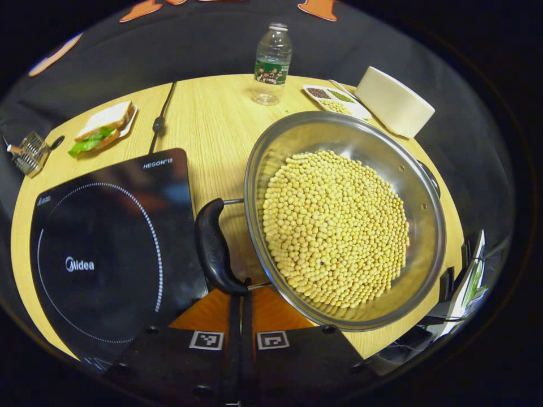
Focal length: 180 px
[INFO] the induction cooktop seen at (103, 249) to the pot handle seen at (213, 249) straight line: 10.9 cm
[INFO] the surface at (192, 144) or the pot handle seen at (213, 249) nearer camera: The pot handle seen at (213, 249)
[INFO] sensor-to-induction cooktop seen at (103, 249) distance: 10.3 cm
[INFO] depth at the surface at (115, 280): 9.4 cm
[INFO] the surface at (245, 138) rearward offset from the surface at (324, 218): 5.3 cm
